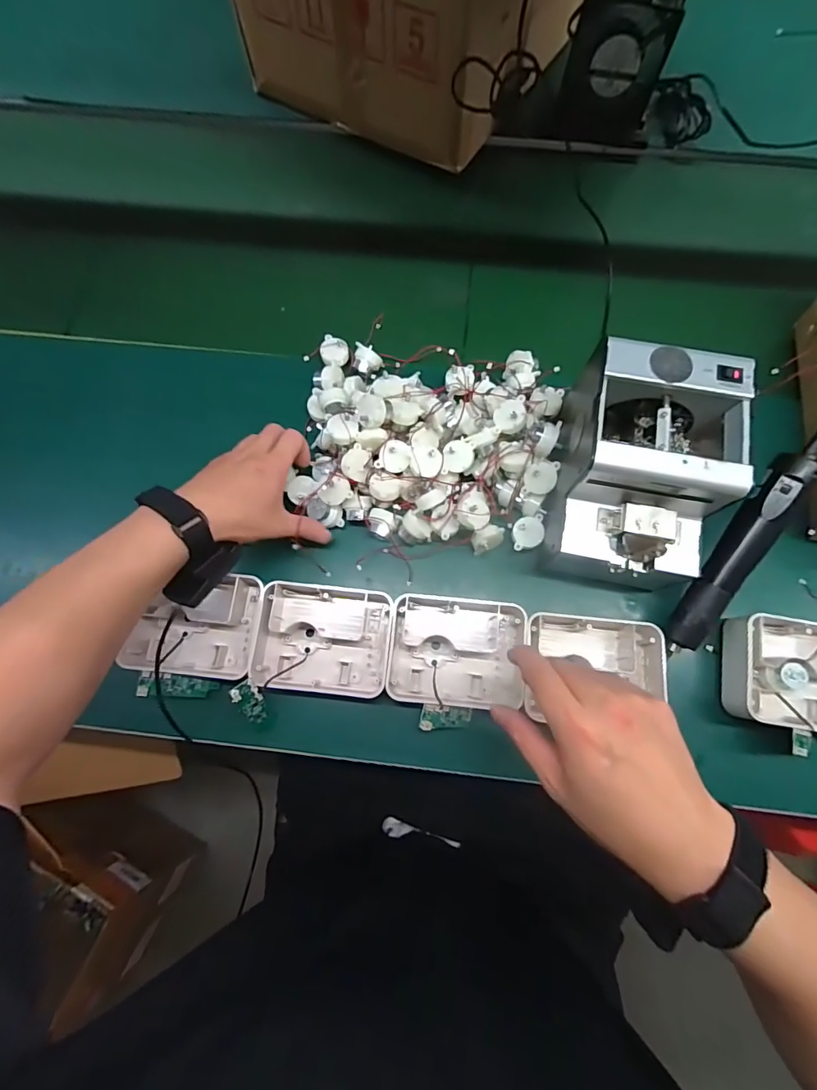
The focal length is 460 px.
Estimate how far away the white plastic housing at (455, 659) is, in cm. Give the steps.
Edge pixels: (391, 644), (523, 644)
True span ≈ 12.8 cm
Apparent span = 523 - 391 = 132 px
Distance = focal length · true span / apparent span = 460 · 12.8 / 132 = 44.6 cm
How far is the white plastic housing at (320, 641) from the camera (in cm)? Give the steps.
Edge pixels: (257, 632), (389, 648)
True span ≈ 13.0 cm
Apparent span = √((389 - 257)² + (648 - 632)²) = 133 px
Distance = focal length · true span / apparent span = 460 · 13.0 / 133 = 45.0 cm
